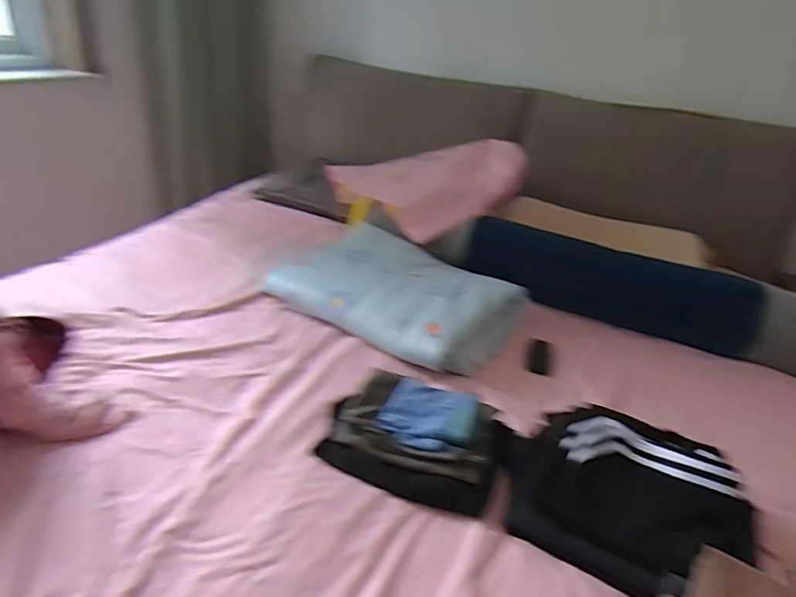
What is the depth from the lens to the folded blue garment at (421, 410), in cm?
84.2
